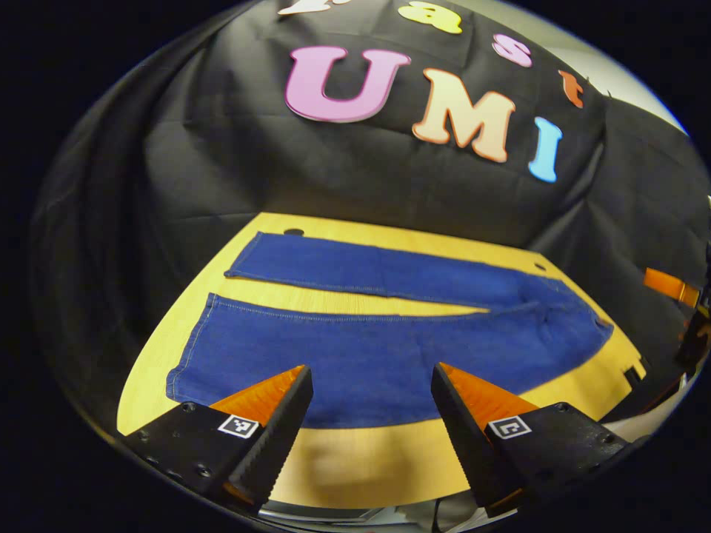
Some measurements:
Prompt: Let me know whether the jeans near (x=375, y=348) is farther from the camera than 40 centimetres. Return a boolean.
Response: False

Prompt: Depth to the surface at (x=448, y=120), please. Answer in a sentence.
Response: I'd estimate 50.4 centimetres.

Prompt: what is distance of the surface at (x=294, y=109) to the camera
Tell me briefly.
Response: Estimated at 47.5 centimetres.

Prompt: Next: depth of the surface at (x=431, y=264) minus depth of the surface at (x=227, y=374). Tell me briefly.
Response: About 32.9 centimetres.

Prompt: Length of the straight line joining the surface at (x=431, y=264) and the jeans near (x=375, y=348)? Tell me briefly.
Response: Looks like 32.3 centimetres.

